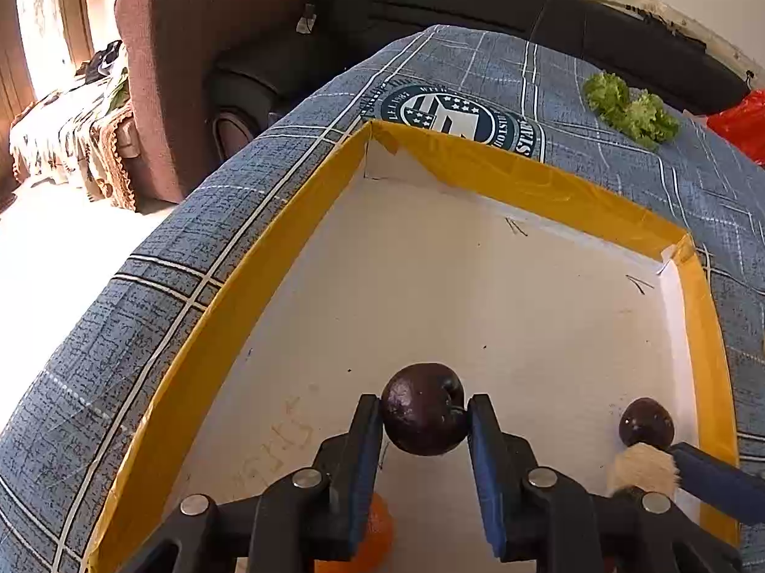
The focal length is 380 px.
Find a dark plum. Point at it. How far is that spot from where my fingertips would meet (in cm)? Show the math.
Where the fingertips would meet: at (424, 405), depth ≈ 13.1 cm
Dark plum: at (425, 418), depth ≈ 10.7 cm
Ahead = object depth - fingertip depth = 10.7 - 13.1 = -2.4 cm
Right of the fingertips ≈ 0.0 cm
Down from the fingertips ≈ -0.2 cm
Straight-line distance = √(ahead² + right² + down²) = √((-2.4)² + 0.0² + (-0.2)²) = 2.4 cm
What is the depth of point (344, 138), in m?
0.256
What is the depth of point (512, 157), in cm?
21.5
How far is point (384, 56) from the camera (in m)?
0.369
